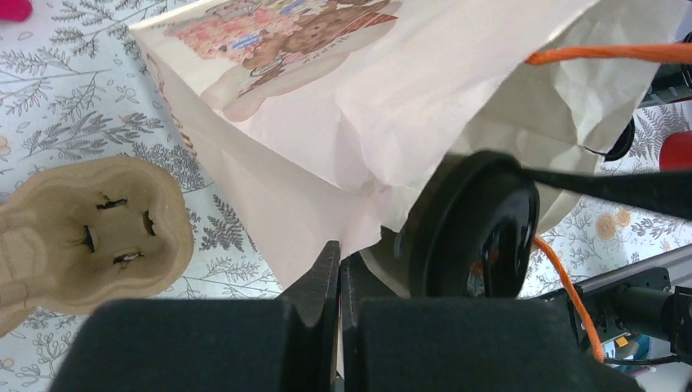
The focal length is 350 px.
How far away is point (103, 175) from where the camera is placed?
25.0 centimetres

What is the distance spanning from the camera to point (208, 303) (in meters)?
0.034

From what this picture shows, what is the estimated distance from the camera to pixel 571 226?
486 millimetres

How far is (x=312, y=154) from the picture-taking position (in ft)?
0.427

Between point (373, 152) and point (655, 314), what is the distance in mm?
532

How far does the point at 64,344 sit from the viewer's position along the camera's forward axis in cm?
29.4

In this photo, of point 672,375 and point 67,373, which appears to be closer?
point 67,373

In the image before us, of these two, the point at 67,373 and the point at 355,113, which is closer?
the point at 67,373

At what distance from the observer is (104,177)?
25.1cm

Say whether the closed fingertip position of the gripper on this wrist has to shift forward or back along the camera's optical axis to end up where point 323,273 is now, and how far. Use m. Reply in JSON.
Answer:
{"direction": "back", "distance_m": 0.046}

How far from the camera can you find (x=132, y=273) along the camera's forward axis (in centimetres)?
26.1

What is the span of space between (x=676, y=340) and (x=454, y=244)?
46.0 cm

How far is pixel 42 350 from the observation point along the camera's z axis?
0.290 metres

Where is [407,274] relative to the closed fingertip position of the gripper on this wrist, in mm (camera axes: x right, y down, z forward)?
(28, 14, 4)

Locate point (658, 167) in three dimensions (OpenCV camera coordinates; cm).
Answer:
(49.0, -5.2, 54.8)

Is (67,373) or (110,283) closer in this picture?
(67,373)

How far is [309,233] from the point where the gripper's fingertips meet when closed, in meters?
0.015

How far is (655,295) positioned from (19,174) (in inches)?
28.15

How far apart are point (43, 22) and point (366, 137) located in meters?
0.351

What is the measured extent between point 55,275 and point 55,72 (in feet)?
0.592

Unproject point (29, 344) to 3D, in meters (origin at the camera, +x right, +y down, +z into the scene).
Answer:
(-0.263, 0.120, 0.288)

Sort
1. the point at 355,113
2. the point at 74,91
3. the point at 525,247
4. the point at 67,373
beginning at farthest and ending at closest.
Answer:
the point at 74,91 → the point at 525,247 → the point at 355,113 → the point at 67,373

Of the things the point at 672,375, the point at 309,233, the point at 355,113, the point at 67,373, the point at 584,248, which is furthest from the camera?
the point at 672,375

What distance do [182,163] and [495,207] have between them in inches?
11.30

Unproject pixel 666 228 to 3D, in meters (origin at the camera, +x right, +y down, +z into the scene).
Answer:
(0.505, 0.045, 0.550)

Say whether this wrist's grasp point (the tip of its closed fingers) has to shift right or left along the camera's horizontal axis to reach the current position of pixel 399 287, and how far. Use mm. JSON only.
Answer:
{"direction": "right", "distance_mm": 25}

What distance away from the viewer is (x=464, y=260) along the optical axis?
0.145 metres
